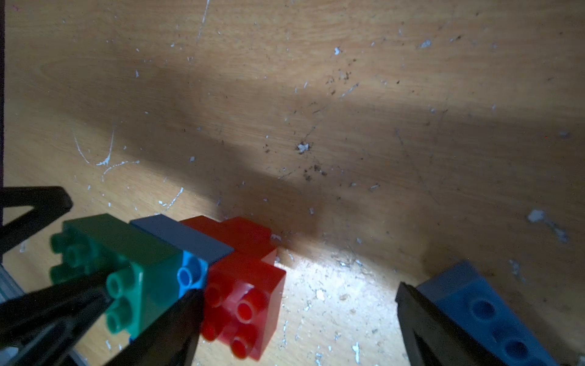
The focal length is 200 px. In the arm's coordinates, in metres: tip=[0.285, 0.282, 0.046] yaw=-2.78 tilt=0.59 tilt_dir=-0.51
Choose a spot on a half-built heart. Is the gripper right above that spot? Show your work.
Half-built heart: pixel (240, 278)
Where the gripper would land: (320, 265)
Error right in the picture ~ -0.019 m
Error up in the picture ~ 0.012 m (as if seen from straight overhead; perspective puts the point's pixel below the landing spot)
Picture right, in the arm's axes = (cos(yaw), sin(yaw)) = (cos(-2.78), sin(-2.78)) = (-0.935, -0.354)
Picture up, in the arm's axes = (-sin(yaw), cos(yaw)) = (0.354, -0.935)
Move = error right * picture right + error up * picture up = -0.019 * (-0.935, -0.354) + 0.012 * (0.354, -0.935) = (0.022, -0.004) m
Goal = tip + move = (0.285, 0.282) + (0.022, -0.004) = (0.307, 0.278) m
Length of the move = sqrt(0.022**2 + (-0.004)**2) = 0.022 m
Lined up (within 0.02 m)? 0.022 >= 0.02, so no
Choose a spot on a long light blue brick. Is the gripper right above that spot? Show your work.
Long light blue brick: pixel (484, 310)
Where the gripper would land: (320, 265)
Error right in the picture ~ 0.076 m
Error up in the picture ~ 0.002 m
Picture right, in the arm's axes = (cos(yaw), sin(yaw)) = (cos(-2.78), sin(-2.78)) = (-0.935, -0.354)
Picture up, in the arm's axes = (-sin(yaw), cos(yaw)) = (0.354, -0.935)
Move = error right * picture right + error up * picture up = 0.076 * (-0.935, -0.354) + 0.002 * (0.354, -0.935) = (-0.070, -0.029) m
Goal = tip + move = (0.285, 0.282) + (-0.070, -0.029) = (0.215, 0.253) m
Length of the move = sqrt((-0.070)**2 + (-0.029)**2) = 0.076 m
Lined up (within 0.02 m)? 0.076 >= 0.02, so no
